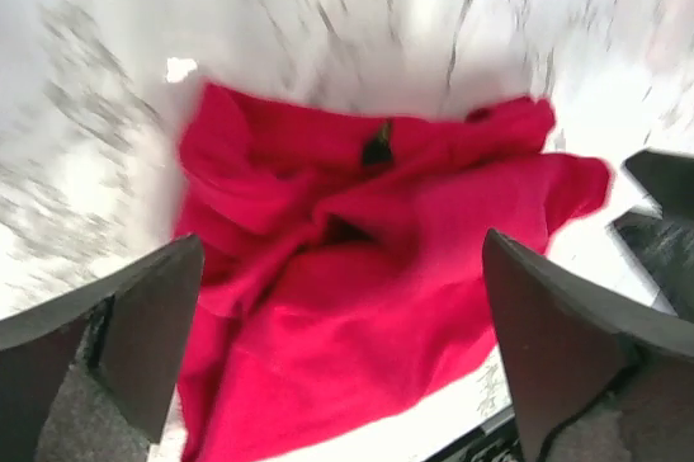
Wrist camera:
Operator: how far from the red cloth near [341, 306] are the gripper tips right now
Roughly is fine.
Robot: From the fingertips, the distance to the red cloth comes to 0.07 m.
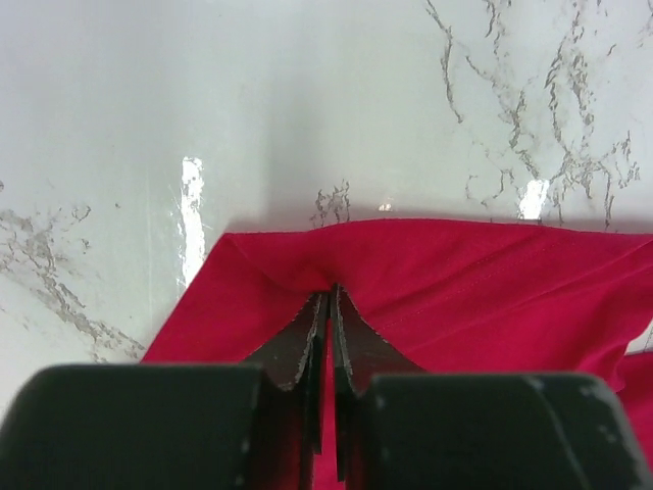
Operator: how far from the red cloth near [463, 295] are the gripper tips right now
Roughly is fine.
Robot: From the fingertips, the distance to the red cloth near [463, 295] comes to 0.06 m.
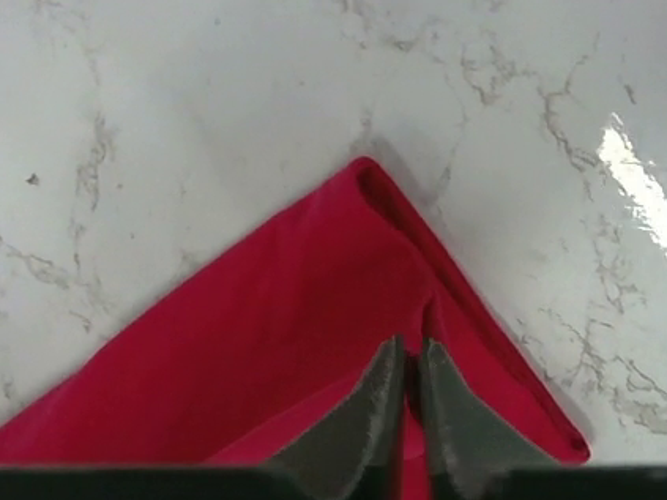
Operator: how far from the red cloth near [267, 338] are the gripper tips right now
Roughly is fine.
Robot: From the fingertips, the distance to the red cloth comes to 0.12 m.
